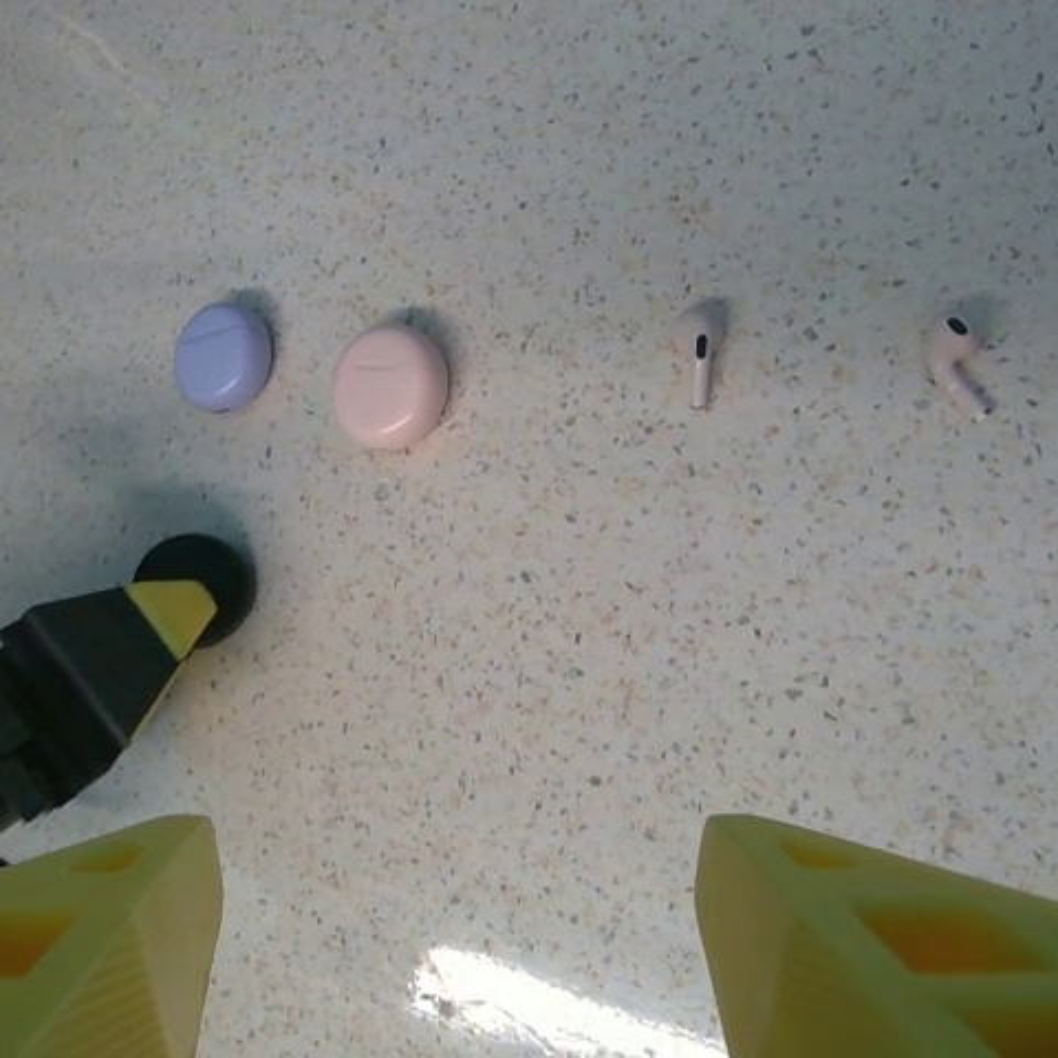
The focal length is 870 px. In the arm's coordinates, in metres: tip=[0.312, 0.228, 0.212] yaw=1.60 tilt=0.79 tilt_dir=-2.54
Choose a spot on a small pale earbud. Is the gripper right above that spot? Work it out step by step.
Small pale earbud: pixel (953, 342)
Going straight down, the gripper lands at: (770, 751)
Error right in the picture ~ 0.060 m
Error up in the picture ~ 0.114 m
Picture right, in the arm's axes = (cos(yaw), sin(yaw)) = (cos(1.60), sin(1.60)) = (-0.029, 1.000)
Picture up, in the arm's axes = (-sin(yaw), cos(yaw)) = (-1.000, -0.029)
Move = error right * picture right + error up * picture up = 0.060 * (-0.029, 1.000) + 0.114 * (-1.000, -0.029) = (-0.116, 0.057) m
Target = tip + move = (0.312, 0.228) + (-0.116, 0.057) = (0.196, 0.285) m
Length of the move = sqrt((-0.116)**2 + 0.057**2) = 0.129 m
Lined up (within 0.02 m)? 0.129 >= 0.02, so no
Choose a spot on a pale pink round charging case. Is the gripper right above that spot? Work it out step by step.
Pale pink round charging case: pixel (389, 375)
Going straight down, the gripper lands at: (770, 751)
Error right in the picture ~ -0.124 m
Error up in the picture ~ 0.138 m
Picture right, in the arm's axes = (cos(yaw), sin(yaw)) = (cos(1.60), sin(1.60)) = (-0.029, 1.000)
Picture up, in the arm's axes = (-sin(yaw), cos(yaw)) = (-1.000, -0.029)
Move = error right * picture right + error up * picture up = -0.124 * (-0.029, 1.000) + 0.138 * (-1.000, -0.029) = (-0.134, -0.128) m
Target = tip + move = (0.312, 0.228) + (-0.134, -0.128) = (0.178, 0.100) m
Length of the move = sqrt((-0.134)**2 + (-0.128)**2) = 0.185 m
Lined up (within 0.02 m)? 0.185 >= 0.02, so no
